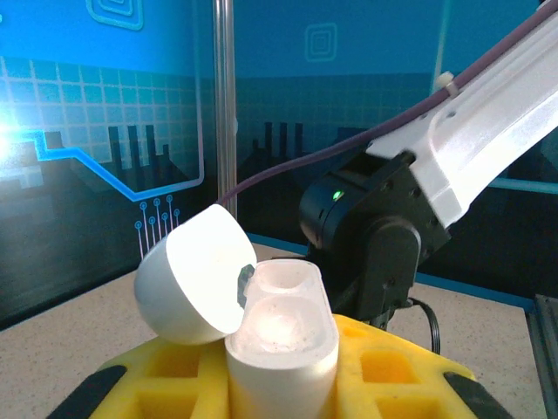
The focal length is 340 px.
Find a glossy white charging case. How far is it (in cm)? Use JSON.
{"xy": [281, 340], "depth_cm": 6.1}
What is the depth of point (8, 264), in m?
0.537
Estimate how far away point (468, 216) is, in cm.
66.8
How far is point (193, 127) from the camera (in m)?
0.832
